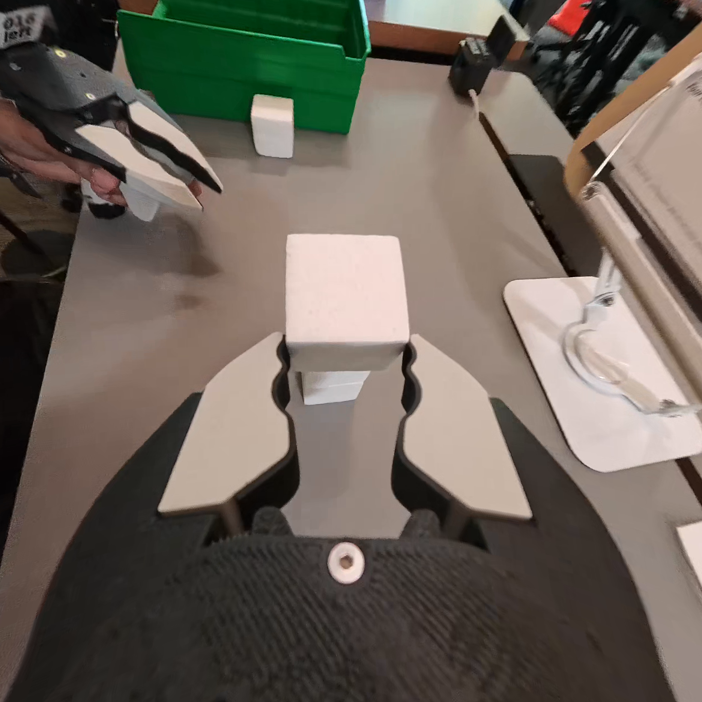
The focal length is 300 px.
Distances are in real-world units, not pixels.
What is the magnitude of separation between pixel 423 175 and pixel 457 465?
0.48 metres

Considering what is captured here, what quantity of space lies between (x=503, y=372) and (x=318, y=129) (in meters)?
0.43

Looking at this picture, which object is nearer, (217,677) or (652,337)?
(217,677)

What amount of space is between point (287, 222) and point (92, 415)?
0.28m

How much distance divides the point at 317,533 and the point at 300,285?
0.21m

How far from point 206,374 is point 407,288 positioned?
0.772 feet

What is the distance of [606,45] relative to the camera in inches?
70.03

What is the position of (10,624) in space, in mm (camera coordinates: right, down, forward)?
(-218, 174, 189)

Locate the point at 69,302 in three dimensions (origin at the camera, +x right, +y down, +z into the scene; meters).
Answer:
(-0.268, -0.045, 0.285)

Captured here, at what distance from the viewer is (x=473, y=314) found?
355 millimetres

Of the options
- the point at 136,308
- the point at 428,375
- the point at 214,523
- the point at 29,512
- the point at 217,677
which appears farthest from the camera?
the point at 136,308

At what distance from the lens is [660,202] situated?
21.7 cm

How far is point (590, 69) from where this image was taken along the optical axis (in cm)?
185.0

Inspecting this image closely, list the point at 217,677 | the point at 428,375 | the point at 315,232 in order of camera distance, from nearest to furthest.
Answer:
the point at 217,677
the point at 428,375
the point at 315,232

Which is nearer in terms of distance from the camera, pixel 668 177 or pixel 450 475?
pixel 450 475

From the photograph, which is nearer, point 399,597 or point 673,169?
point 399,597

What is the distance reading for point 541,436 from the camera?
0.30 metres

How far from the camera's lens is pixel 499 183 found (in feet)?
1.55

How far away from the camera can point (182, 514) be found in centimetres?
6.0

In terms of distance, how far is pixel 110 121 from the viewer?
0.26 metres

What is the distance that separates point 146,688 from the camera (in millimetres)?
37

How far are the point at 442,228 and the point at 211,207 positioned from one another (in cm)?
29.5

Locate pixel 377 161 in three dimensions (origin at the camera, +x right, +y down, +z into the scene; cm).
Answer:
(3.9, -27.9, 45.0)
